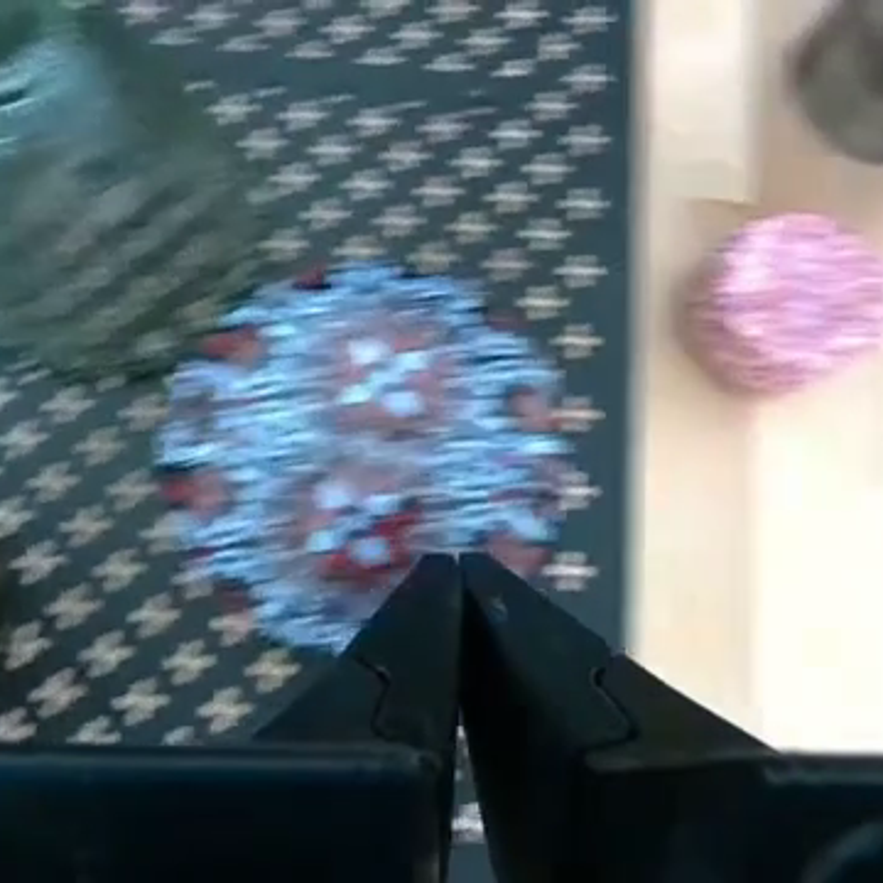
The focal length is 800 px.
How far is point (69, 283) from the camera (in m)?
0.17
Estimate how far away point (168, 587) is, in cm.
15.5
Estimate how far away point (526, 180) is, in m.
0.18
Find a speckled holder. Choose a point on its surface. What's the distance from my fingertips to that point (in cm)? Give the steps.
Where the fingertips would meet: pixel (451, 588), depth: about 11.0 cm
Speckled holder: pixel (361, 450), depth: about 16.2 cm
Ahead = object depth - fingertip depth = 16.2 - 11.0 = 5.2 cm
Right of the fingertips: about -1.3 cm
Down from the fingertips: about -1.9 cm
Total distance = sqrt(ahead^2 + right^2 + down^2) = sqrt(5.2^2 + (-1.3)^2 + (-1.9)^2) = 5.7 cm
